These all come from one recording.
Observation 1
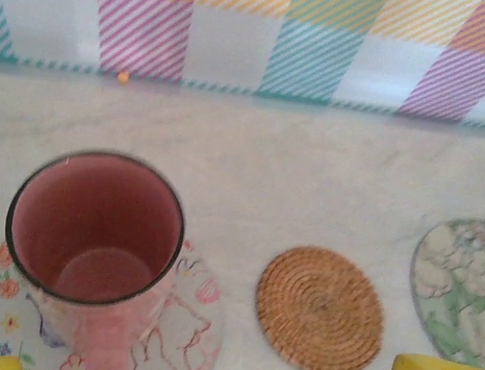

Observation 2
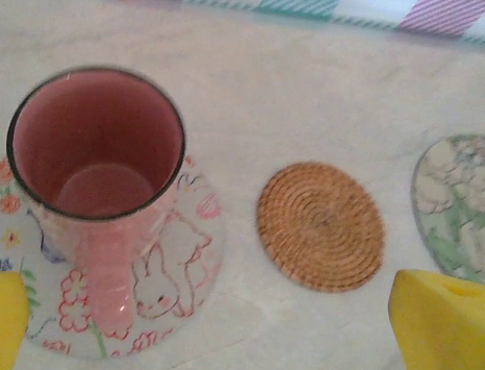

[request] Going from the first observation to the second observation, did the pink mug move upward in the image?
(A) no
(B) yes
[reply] (B)
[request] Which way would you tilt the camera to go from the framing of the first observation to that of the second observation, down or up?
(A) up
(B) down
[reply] (B)
